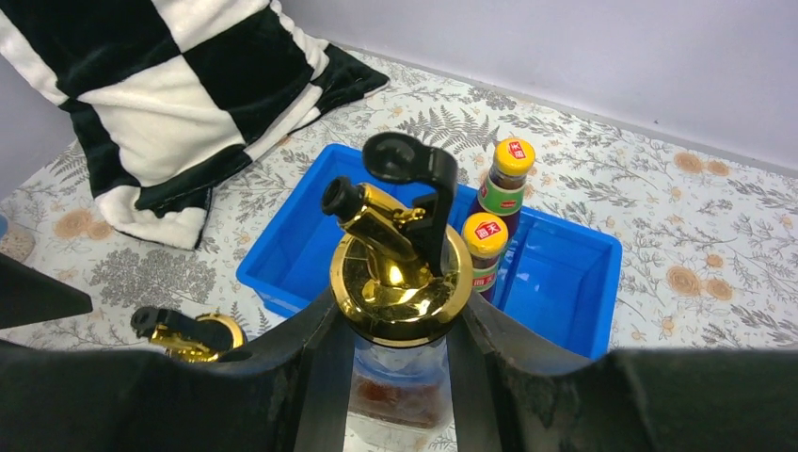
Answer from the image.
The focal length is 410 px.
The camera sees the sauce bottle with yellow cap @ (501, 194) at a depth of 0.357 m.
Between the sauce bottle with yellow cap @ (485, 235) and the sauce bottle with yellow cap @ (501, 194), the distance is 0.079 m.
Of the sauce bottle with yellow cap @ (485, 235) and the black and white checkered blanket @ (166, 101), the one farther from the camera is the black and white checkered blanket.
